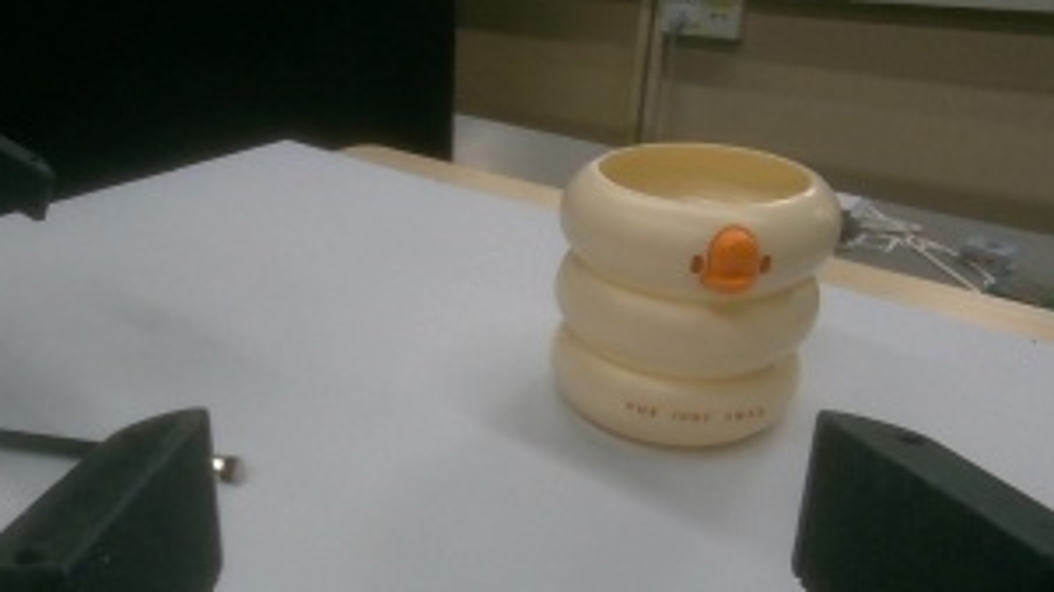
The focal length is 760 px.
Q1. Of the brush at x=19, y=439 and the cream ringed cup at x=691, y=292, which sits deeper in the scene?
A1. The brush, by depth.

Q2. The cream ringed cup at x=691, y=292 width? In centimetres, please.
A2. 9.7 centimetres wide.

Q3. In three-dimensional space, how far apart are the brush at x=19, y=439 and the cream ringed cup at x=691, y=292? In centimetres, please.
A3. Close to 27.9 centimetres.

